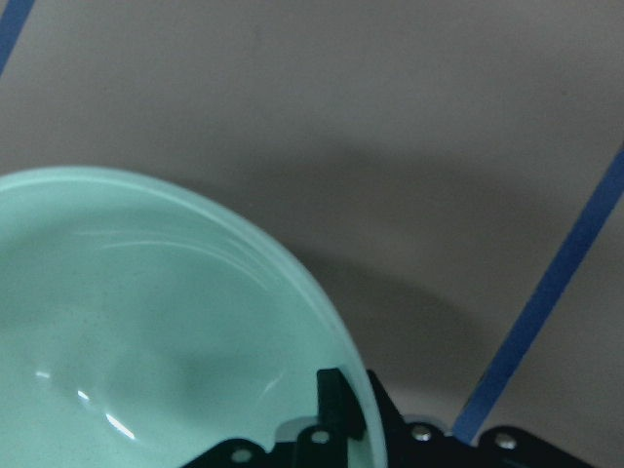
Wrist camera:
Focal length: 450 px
the spot at (19, 388) distance from viewpoint (m): 0.162
spatial distance the spot at (549, 118) to the spot at (371, 230) (m): 0.078
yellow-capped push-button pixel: not in this picture
green bowl pixel: (145, 331)
